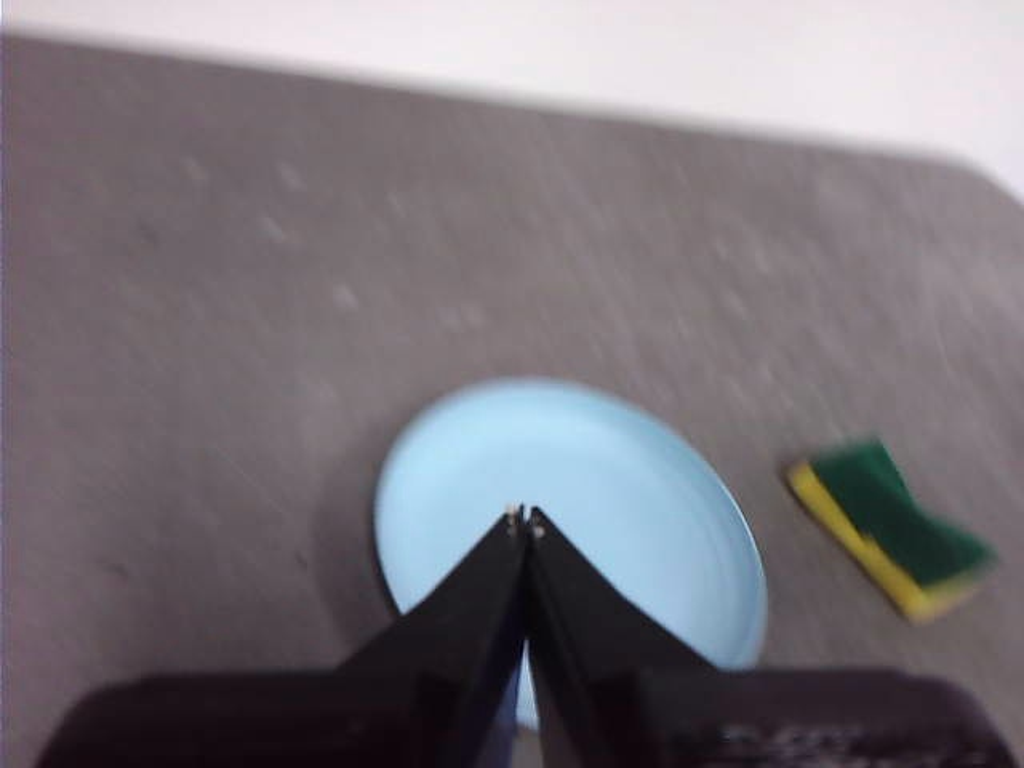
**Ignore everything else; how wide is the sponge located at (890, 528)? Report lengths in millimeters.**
53 millimeters

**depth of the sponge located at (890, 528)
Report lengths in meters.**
0.433 meters

